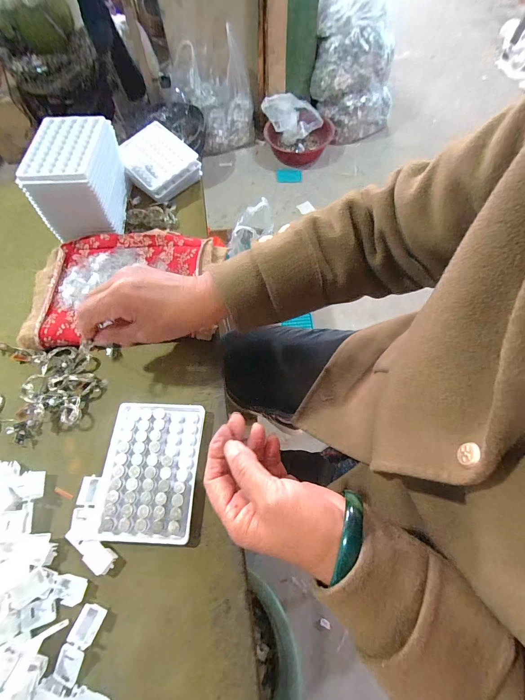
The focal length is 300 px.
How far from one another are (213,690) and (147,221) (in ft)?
1.736

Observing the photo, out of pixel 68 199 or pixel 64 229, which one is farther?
pixel 64 229

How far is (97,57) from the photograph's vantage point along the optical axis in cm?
114.4

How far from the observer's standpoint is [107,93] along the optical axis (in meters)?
1.238

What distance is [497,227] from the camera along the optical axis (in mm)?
164

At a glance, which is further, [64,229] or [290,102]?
[290,102]

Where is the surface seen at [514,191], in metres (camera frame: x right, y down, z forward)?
(0.132, -0.083, 0.156)

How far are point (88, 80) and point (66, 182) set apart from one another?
1.250m

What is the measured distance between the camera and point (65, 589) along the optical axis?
0.266 m

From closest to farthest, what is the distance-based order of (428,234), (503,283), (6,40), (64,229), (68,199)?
(503,283) < (428,234) < (68,199) < (64,229) < (6,40)

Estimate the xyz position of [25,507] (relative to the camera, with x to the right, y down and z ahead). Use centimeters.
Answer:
(-23.0, 15.4, 29.1)

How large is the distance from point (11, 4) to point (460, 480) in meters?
1.649

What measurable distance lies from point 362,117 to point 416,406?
5.977 ft

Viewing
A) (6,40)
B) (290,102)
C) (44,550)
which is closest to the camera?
(44,550)

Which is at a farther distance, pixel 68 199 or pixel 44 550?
pixel 68 199

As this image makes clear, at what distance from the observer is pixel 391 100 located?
4.947 feet

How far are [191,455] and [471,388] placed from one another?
0.838ft

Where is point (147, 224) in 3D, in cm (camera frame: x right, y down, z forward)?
(-17.3, -19.0, 45.2)

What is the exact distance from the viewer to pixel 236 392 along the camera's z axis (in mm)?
509

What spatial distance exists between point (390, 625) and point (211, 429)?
0.708 feet

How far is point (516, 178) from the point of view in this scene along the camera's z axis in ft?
0.508

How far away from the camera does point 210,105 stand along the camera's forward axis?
1.510 meters

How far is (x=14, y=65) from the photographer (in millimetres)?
1090
